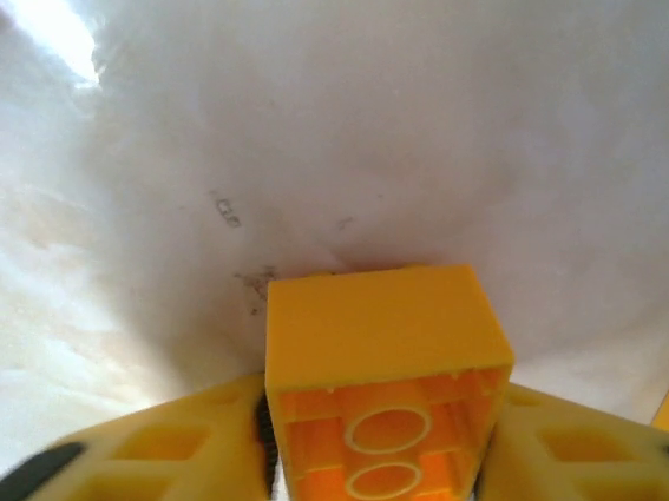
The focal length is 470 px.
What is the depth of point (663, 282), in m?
0.093
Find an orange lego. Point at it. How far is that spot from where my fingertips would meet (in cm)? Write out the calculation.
Where the fingertips would meet: at (373, 397), depth ≈ 9.4 cm
Orange lego: at (386, 376), depth ≈ 5.8 cm
Forward = object depth - fingertip depth = 5.8 - 9.4 = -3.6 cm
Right of the fingertips ≈ 0.1 cm
Down from the fingertips ≈ -1.5 cm
Straight-line distance = √(forward² + right² + down²) = √((-3.6)² + 0.1² + (-1.5)²) = 3.9 cm
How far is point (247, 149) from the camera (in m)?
0.062
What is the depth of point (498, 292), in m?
0.087
